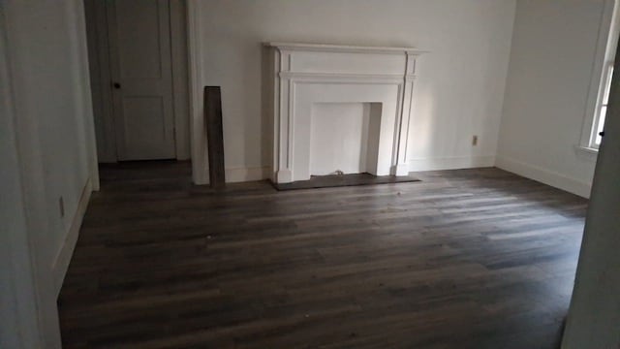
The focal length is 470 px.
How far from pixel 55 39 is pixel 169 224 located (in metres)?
1.52

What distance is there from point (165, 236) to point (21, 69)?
210cm

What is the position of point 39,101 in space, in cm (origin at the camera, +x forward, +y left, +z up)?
(242, 139, 38)

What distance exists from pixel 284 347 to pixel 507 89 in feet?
15.7

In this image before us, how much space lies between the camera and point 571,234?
3.74 metres

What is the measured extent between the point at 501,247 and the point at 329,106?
2410mm

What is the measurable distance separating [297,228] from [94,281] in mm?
1512

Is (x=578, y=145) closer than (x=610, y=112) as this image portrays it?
No

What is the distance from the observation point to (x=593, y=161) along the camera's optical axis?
4.74 metres

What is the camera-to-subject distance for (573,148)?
4961 mm

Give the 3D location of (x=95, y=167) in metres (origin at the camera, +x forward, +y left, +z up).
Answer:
(4.48, 2.04, 0.07)

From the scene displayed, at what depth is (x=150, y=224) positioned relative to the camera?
12.1 ft

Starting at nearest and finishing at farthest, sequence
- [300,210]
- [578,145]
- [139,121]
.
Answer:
[300,210], [578,145], [139,121]

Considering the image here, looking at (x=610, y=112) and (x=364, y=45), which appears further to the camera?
(x=364, y=45)

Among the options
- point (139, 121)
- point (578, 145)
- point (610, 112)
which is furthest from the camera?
point (139, 121)

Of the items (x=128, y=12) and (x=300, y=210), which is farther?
(x=128, y=12)

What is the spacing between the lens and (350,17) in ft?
16.5

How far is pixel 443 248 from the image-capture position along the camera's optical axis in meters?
3.38

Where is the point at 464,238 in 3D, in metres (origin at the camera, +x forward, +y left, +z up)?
(3.58, -1.17, -0.49)

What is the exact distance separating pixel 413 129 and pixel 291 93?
166 centimetres

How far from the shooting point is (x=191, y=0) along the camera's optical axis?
14.4ft

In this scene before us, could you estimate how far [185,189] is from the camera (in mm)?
4652

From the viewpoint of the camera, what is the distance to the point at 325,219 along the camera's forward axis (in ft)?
12.8
